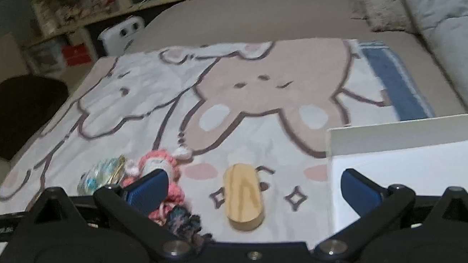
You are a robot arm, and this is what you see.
Taking max over x of the image's centre point and the white box near (430, 143), which would be picked, the object or the centre?
=> The object
If this photo were printed on thin paper and viewed from the back against a light, which side would the white box near (430, 143) be on, left or right?
=> Left
